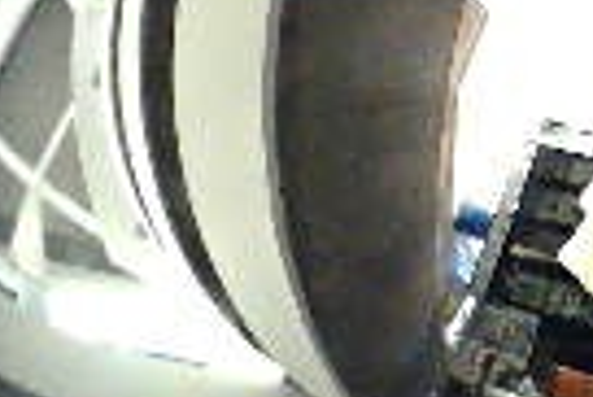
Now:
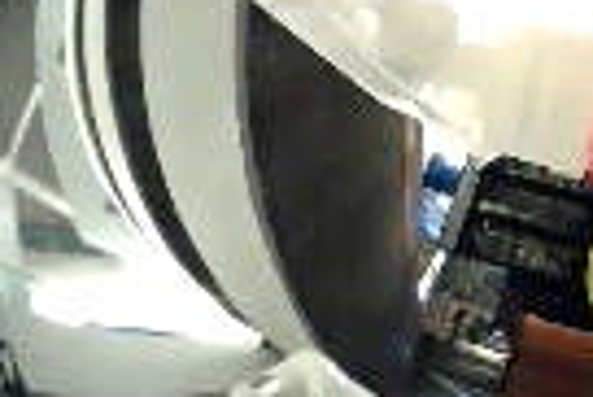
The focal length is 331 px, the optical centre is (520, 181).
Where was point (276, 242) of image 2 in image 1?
[302, 281]
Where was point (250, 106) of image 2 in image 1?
[280, 144]
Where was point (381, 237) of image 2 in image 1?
[410, 279]
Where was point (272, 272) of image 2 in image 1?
[296, 312]
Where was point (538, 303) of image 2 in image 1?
[572, 354]
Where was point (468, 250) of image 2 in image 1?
[499, 296]
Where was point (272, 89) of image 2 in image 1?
[303, 126]
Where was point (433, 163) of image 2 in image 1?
[464, 207]
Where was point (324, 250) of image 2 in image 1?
[351, 292]
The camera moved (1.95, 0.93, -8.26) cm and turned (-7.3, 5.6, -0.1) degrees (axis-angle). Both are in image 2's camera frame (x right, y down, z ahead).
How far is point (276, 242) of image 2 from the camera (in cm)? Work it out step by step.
In image 1: (302, 281)
Lens distortion: too large to triangulate
Depth by eye ≈ 171.7 cm
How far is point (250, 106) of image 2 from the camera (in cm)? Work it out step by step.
In image 1: (280, 144)
Lens distortion: too large to triangulate
Depth by eye ≈ 132.3 cm
